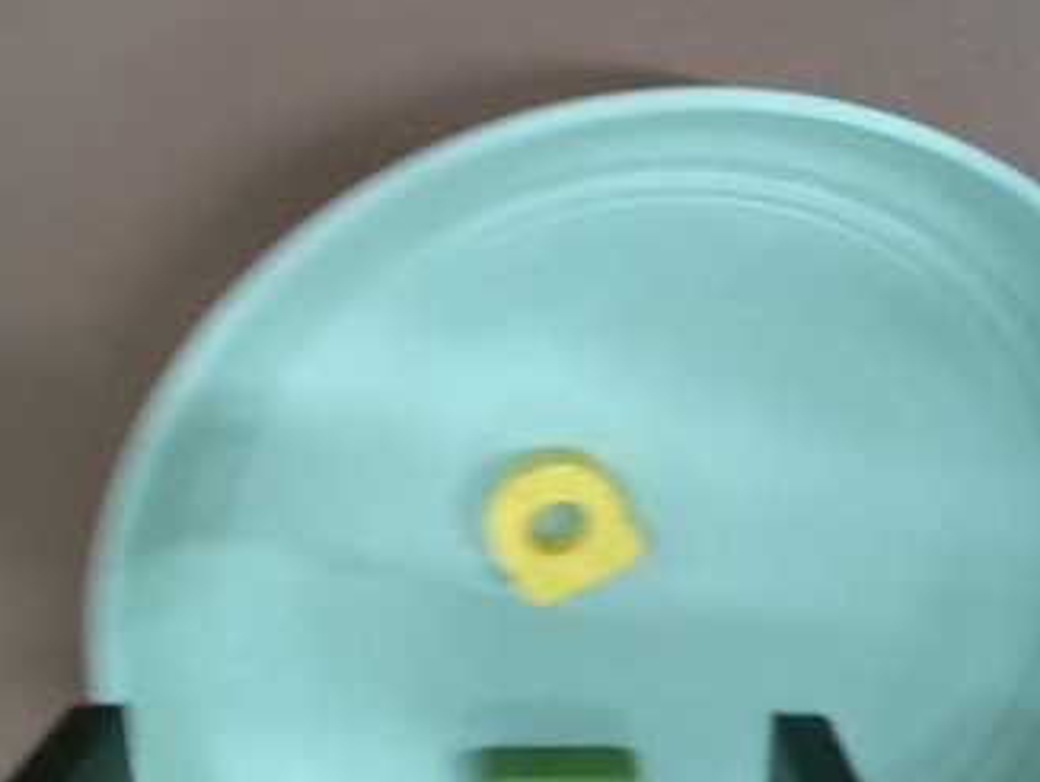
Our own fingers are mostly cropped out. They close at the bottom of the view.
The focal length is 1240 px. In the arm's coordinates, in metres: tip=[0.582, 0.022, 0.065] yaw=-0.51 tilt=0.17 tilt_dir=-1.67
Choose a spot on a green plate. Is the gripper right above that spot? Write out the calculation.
Green plate: pixel (904, 429)
Where the gripper would land: (453, 539)
Gap right in the image ≈ 0.082 m
Gap up in the image ≈ 0.019 m
Image right, in the arm's axes = (cos(yaw), sin(yaw)) = (cos(-0.51), sin(-0.51)) = (0.873, -0.488)
Image up, in the arm's axes = (-sin(yaw), cos(yaw)) = (0.488, 0.873)
Move = gap right × image right + gap up × image up = 0.082 × (0.873, -0.488) + 0.019 × (0.488, 0.873) = (0.081, -0.023) m
New position = tip + move = (0.582, 0.022) + (0.081, -0.023) = (0.663, -0.001) m
Distance to move = √(0.081² + (-0.023)²) = 0.084 m
Lined up (within 0.02 m)? 0.084 ≥ 0.02, so no
